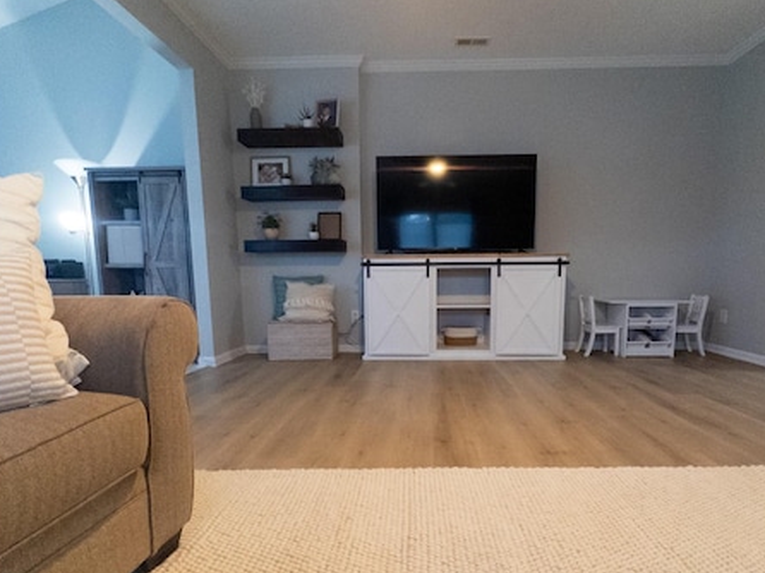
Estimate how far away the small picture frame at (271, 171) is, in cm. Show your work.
Opposite edges: (250, 171), (291, 171)
Physical size ≈ 37.0 cm
Size in pixels = 291 − 250 = 41 px
Focal length ≈ 420 px
Distance from the camera = focal length × physical size / size in pixels = 420 × 37.0 / 41 = 379.0 cm
